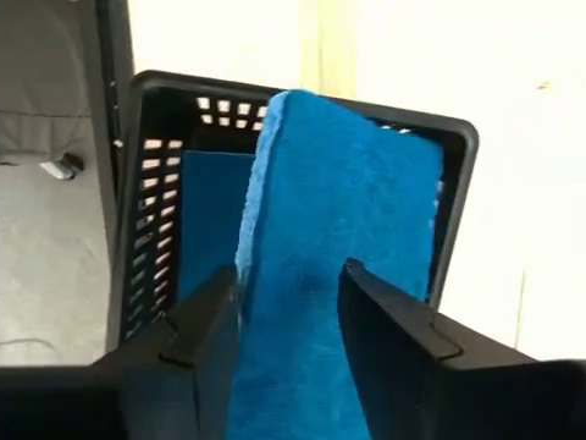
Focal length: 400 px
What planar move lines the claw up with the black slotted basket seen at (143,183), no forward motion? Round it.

2 inches to the left, 1 inch up.

